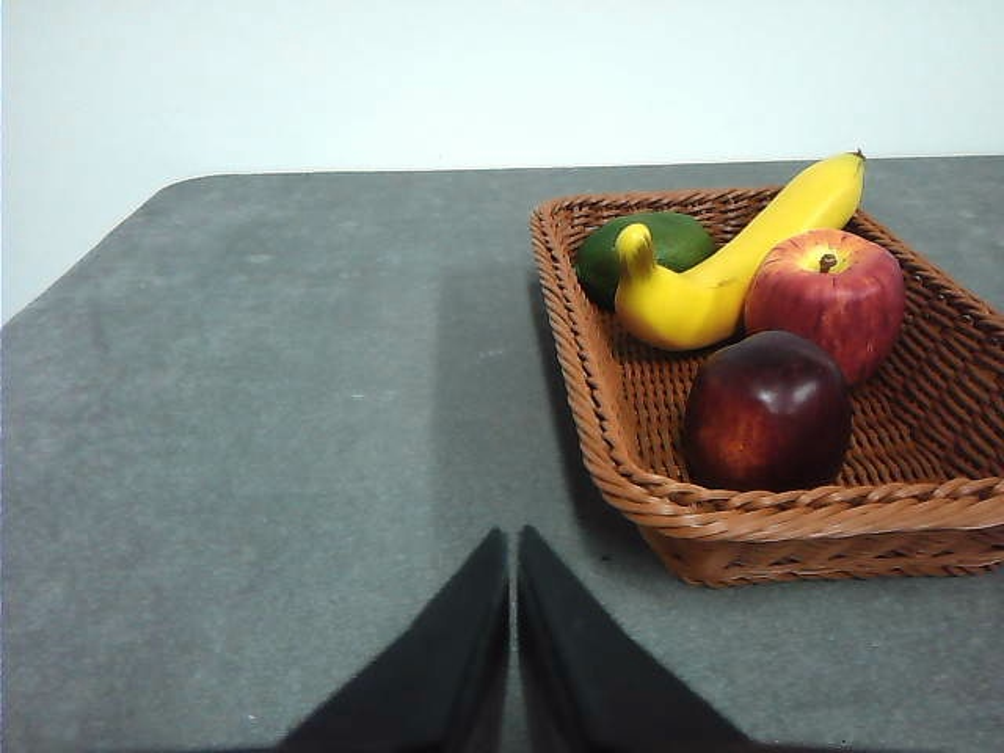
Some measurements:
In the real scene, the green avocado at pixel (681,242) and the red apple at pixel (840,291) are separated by 10.3 centimeters, point to point.
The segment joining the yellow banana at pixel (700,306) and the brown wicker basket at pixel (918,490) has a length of 15.2 centimeters.
